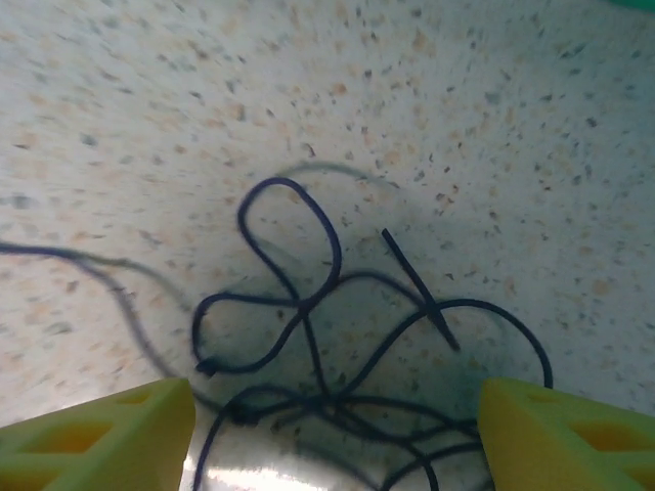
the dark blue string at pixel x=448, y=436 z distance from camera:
10.7 cm
